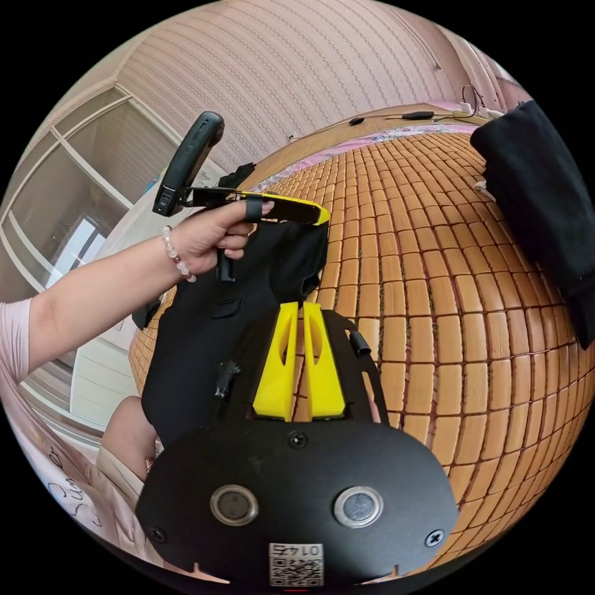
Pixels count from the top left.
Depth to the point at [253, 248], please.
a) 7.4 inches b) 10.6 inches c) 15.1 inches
c
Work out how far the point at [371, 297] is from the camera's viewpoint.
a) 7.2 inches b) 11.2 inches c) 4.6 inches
a
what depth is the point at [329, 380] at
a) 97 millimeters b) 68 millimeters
b
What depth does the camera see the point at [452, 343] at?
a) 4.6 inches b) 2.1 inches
a
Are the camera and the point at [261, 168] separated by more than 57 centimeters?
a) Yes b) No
a
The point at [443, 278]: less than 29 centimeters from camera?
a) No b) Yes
b
